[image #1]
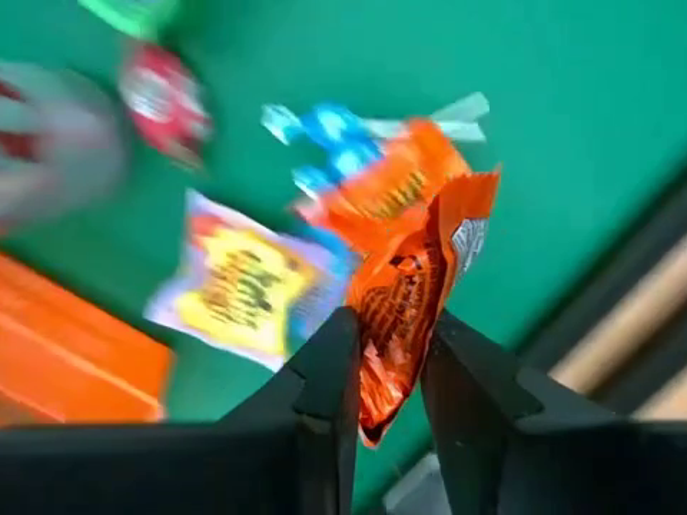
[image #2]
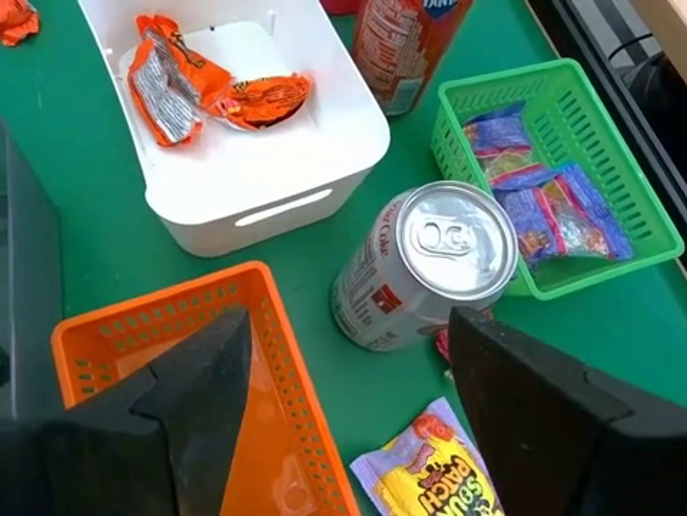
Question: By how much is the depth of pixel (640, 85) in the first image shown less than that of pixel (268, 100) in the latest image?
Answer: 105 millimetres

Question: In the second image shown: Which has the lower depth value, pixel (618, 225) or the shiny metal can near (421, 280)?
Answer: the shiny metal can near (421, 280)

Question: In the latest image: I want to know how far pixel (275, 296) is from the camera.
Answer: 242 millimetres

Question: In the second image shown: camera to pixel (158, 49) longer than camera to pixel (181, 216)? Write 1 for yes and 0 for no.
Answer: 1

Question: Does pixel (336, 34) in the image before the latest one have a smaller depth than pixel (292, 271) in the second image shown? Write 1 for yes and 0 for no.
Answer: 1

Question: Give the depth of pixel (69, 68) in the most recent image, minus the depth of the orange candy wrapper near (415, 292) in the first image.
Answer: 233 millimetres

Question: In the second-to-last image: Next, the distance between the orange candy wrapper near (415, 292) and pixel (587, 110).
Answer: 180 millimetres

